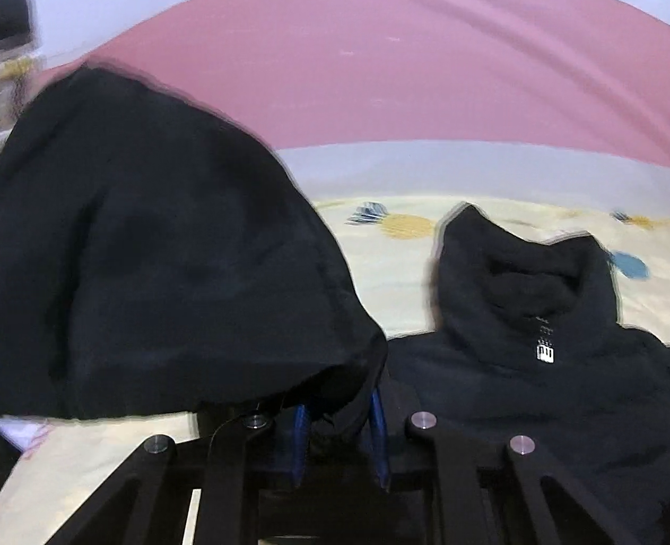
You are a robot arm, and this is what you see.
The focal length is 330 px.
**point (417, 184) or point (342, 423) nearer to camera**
Point (342, 423).

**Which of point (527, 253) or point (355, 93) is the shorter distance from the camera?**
Point (527, 253).

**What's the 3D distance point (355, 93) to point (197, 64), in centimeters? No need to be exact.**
41cm.

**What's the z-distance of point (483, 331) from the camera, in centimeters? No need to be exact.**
35cm.

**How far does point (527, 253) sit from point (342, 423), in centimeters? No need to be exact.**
50cm.

